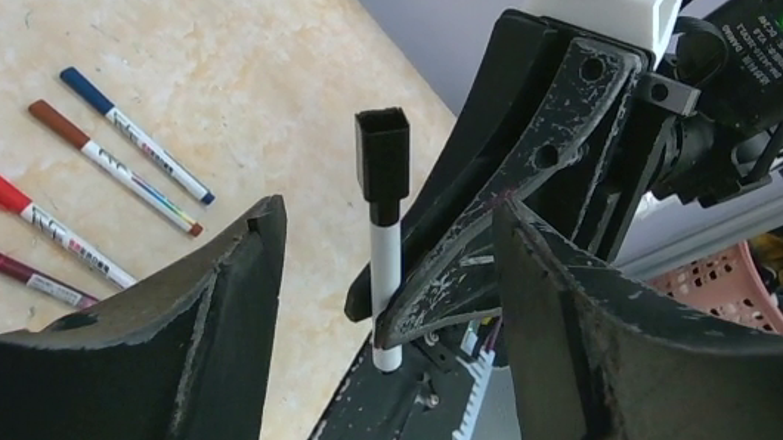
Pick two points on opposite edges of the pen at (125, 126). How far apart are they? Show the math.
Physical size ≈ 14.1 cm
Endpoints: (63, 70), (210, 203)
Size in pixels = √((210 − 63)² + (203 − 70)²) = 198 px
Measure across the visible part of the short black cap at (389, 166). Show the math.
Physical size ≈ 1.3 cm
Endpoints: (358, 166), (408, 166)
Size in pixels = 408 − 358 = 50 px
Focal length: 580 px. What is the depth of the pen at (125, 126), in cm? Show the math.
Distance from the camera = focal length × physical size / size in pixels = 580 × 14.1 / 198 = 41.3 cm
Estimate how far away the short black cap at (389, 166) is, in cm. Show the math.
Distance from the camera = focal length × physical size / size in pixels = 580 × 1.3 / 50 = 15.1 cm
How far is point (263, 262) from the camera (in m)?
0.121
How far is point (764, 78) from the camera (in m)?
0.234
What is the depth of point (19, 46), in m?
0.406
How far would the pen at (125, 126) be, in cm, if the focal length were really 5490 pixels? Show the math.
Distance from the camera = focal length × physical size / size in pixels = 5490 × 14.1 / 198 = 391.0 cm
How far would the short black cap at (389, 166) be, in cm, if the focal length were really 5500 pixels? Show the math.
Distance from the camera = focal length × physical size / size in pixels = 5500 × 1.3 / 50 = 143.0 cm
